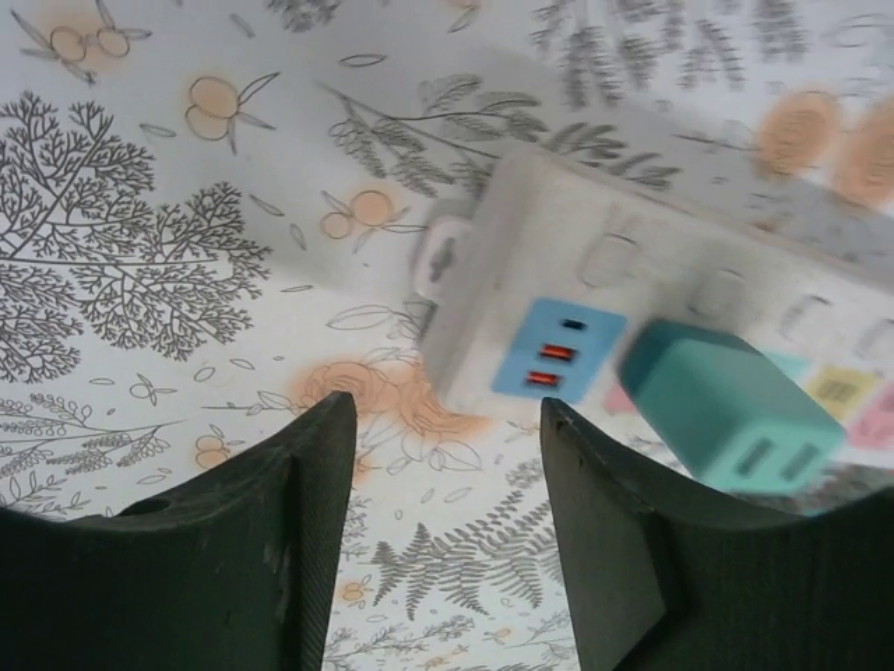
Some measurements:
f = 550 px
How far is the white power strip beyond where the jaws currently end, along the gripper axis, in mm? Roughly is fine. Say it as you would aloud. Thirty millimetres
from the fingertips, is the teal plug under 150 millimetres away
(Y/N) Y
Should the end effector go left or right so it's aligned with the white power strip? Right
